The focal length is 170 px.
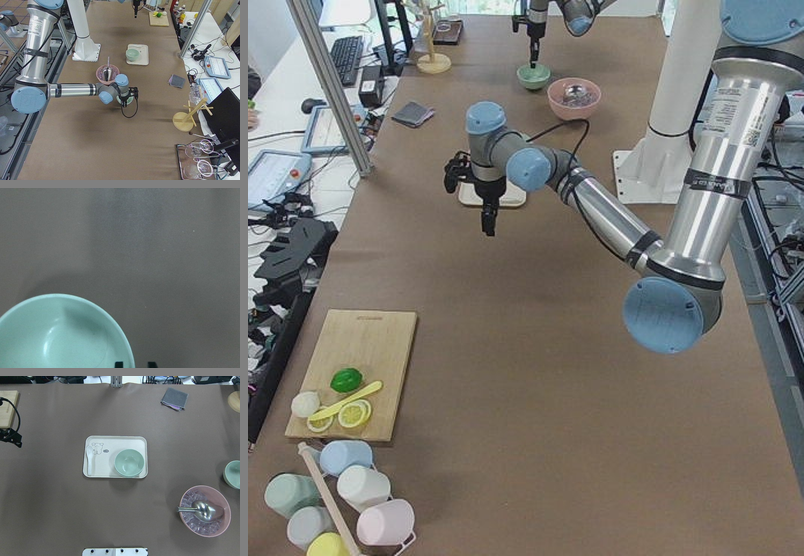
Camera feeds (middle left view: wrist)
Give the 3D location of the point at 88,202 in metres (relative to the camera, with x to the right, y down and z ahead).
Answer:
(-0.041, -0.093, 0.216)

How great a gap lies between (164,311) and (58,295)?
11.8 centimetres

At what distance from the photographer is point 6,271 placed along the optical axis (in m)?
0.21

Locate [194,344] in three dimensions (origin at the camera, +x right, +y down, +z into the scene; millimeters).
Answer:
(84, 76, 197)

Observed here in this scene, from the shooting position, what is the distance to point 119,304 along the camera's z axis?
0.20 m

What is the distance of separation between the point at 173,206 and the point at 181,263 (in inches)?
2.79

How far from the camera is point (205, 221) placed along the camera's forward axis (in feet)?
0.69

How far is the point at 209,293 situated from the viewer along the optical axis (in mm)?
202

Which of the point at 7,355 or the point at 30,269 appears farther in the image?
the point at 30,269

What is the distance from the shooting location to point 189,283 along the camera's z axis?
20.4 centimetres

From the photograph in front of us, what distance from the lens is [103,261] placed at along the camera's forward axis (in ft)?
0.69

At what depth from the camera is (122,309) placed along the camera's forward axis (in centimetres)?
20.3

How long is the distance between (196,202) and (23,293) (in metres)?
0.24

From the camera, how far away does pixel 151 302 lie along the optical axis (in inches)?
7.97

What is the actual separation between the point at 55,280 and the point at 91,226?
79mm

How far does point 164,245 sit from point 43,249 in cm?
14.7

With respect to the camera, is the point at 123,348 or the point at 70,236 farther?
the point at 70,236

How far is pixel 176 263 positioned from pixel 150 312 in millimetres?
66

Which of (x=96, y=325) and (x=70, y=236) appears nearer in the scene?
(x=96, y=325)

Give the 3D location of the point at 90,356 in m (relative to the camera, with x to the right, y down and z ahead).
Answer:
(-0.033, 0.088, 0.193)

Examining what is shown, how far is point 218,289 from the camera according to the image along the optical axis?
0.663 feet
